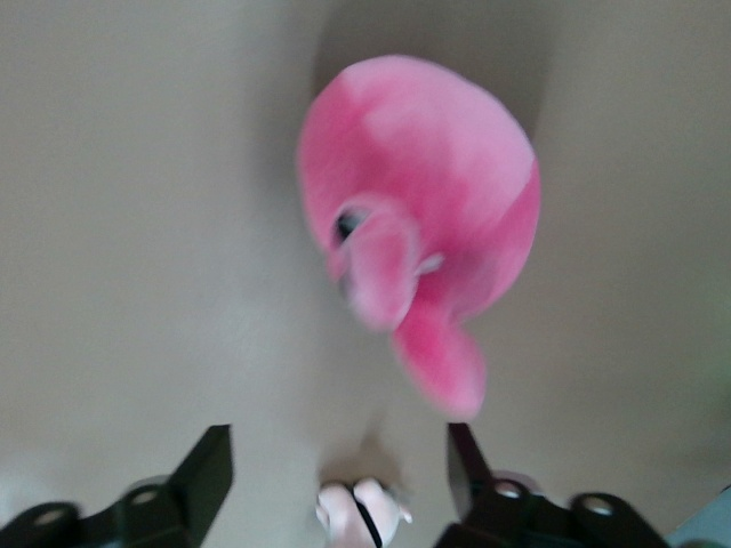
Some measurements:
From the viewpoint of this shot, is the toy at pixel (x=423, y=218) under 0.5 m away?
Yep

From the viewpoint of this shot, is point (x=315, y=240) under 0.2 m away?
Nope

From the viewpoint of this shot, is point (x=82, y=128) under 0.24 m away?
Nope

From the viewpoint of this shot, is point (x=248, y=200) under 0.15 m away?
Nope

